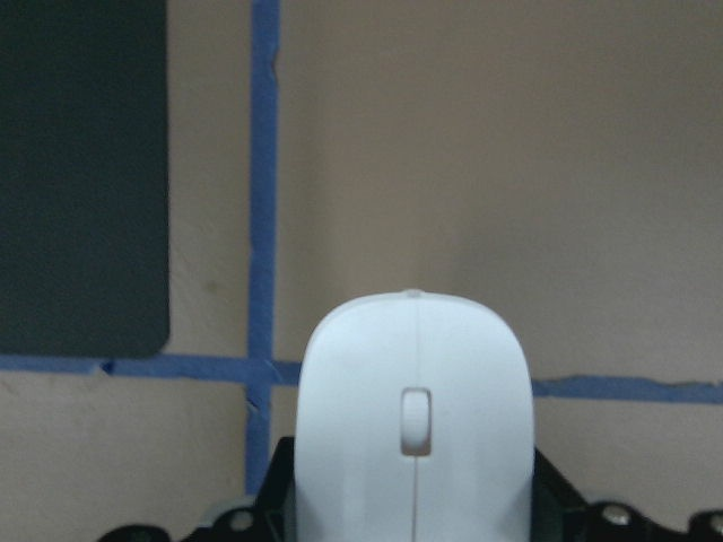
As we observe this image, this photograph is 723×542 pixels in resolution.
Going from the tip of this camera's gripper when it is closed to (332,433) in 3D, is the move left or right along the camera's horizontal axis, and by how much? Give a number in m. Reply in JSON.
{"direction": "left", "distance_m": 0.020}

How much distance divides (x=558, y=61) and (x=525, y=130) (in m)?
0.028

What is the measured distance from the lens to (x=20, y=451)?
206 mm

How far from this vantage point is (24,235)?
0.632 ft

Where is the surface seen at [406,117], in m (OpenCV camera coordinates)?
(0.014, -0.056, 0.194)

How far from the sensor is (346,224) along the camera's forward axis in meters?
0.199

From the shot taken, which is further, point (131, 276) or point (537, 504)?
point (131, 276)

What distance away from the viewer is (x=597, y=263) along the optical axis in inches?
8.11

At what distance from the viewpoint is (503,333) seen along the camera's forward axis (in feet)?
0.437

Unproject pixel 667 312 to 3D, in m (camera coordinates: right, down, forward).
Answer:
(0.121, 0.018, 0.210)

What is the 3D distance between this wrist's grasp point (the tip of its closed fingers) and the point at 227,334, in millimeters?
85

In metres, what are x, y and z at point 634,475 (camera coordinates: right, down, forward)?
(0.112, 0.088, 0.220)

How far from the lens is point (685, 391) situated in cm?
21.5

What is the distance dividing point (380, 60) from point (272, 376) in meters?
0.127

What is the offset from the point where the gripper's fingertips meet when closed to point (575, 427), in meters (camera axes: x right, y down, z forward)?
(0.075, 0.006, 0.056)

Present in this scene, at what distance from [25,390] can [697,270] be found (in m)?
0.270

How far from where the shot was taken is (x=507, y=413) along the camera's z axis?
131mm

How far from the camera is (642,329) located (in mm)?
211

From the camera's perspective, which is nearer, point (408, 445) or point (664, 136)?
point (408, 445)

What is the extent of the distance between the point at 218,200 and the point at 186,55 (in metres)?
0.052

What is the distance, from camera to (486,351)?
0.432 feet

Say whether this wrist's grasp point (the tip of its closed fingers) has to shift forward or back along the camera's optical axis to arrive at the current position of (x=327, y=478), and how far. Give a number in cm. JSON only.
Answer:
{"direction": "back", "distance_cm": 3.0}

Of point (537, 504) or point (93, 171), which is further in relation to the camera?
point (93, 171)

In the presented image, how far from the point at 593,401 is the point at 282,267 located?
0.452 ft

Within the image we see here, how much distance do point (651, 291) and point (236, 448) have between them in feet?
0.583
